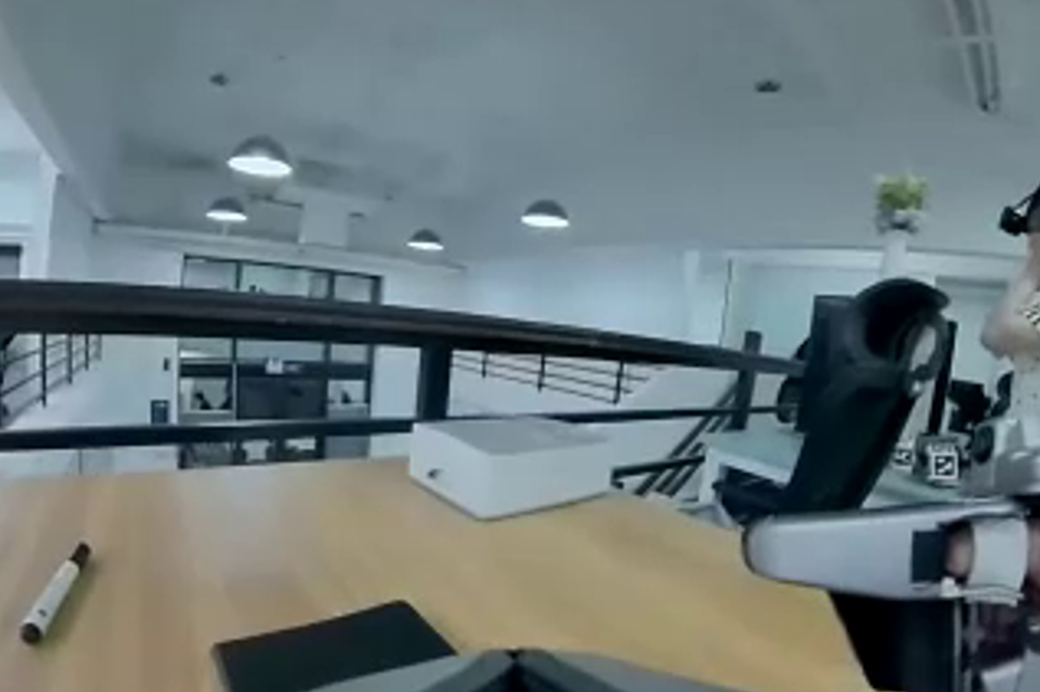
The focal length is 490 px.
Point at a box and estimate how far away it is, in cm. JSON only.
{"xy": [510, 460], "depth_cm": 62.1}
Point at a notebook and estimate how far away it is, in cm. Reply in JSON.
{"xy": [329, 654], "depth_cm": 30.6}
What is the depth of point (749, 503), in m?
1.351
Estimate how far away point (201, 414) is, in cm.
648.7
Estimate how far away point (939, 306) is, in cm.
70.7
